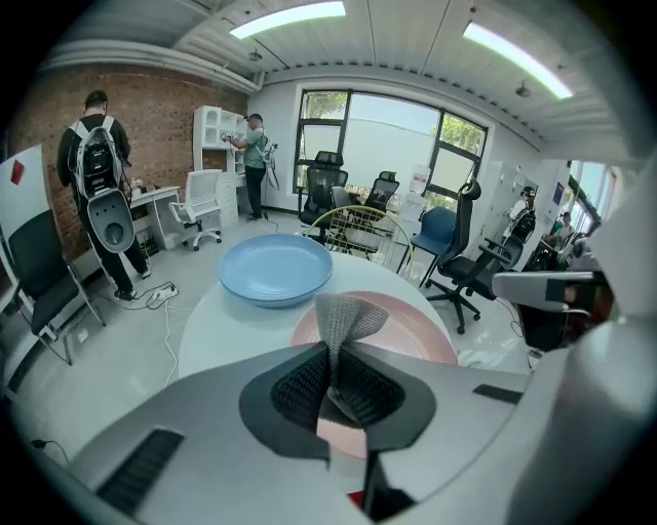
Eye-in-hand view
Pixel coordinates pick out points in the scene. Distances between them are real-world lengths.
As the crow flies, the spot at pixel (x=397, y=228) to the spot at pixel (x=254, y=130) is 8.8 feet.
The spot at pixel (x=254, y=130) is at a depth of 5.6 feet.
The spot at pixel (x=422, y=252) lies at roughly 7.6 feet from the camera.
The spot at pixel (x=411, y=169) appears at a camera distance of 7.6 feet.
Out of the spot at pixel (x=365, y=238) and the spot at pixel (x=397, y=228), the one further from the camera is the spot at pixel (x=397, y=228).
